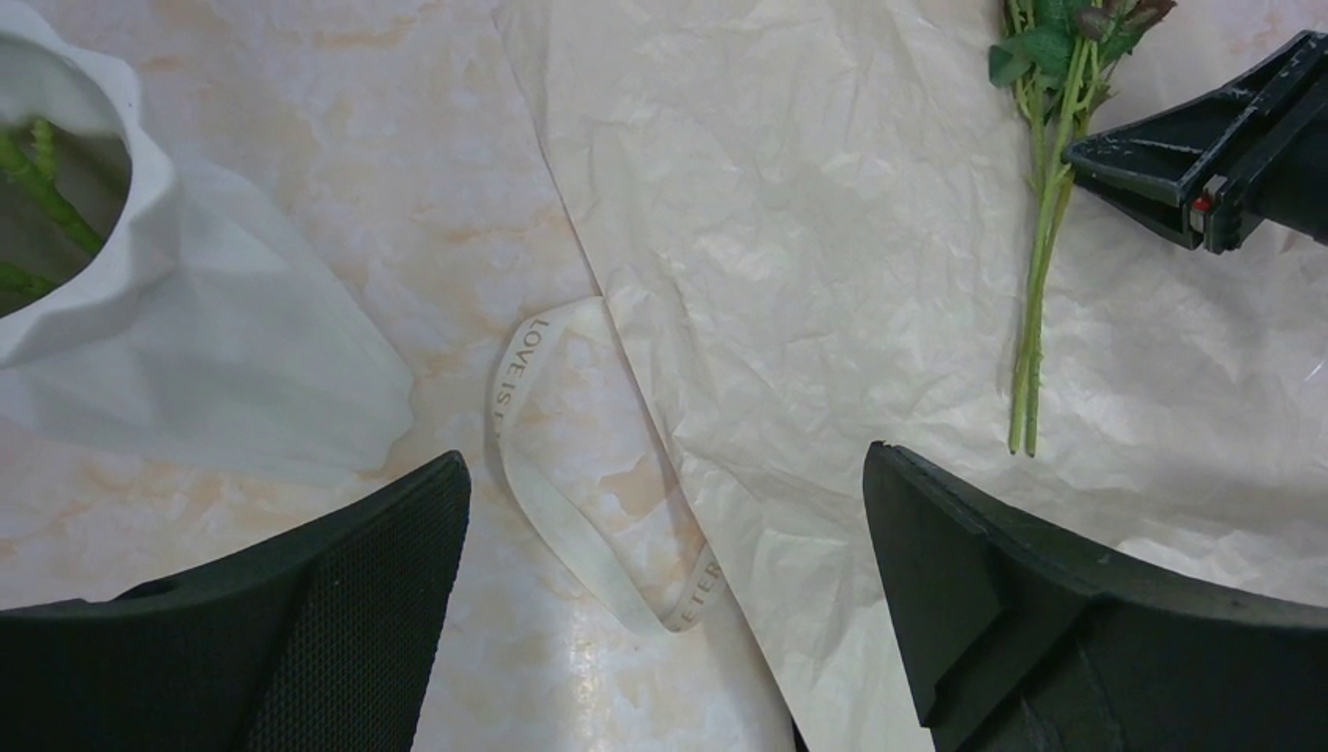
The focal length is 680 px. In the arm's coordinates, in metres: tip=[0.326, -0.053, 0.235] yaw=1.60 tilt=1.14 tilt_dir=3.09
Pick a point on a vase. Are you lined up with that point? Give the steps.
Vase: pixel (201, 356)
Going straight down, the gripper lands at: (600, 520)
Gap right in the picture ≈ -0.105 m
Gap up in the picture ≈ 0.023 m
Picture right, in the arm's axes = (cos(yaw), sin(yaw)) = (cos(1.60), sin(1.60)) = (-0.029, 1.000)
Picture up, in the arm's axes = (-sin(yaw), cos(yaw)) = (-1.000, -0.029)
Move = gap right * picture right + gap up * picture up = -0.105 * (-0.029, 1.000) + 0.023 * (-1.000, -0.029) = (-0.020, -0.106) m
New position = tip + move = (0.326, -0.053) + (-0.020, -0.106) = (0.306, -0.159) m
Length of the move = sqrt((-0.020)^2 + (-0.106)^2) = 0.108 m
Lined up (within 0.02 m)? 0.108 >= 0.02, so no
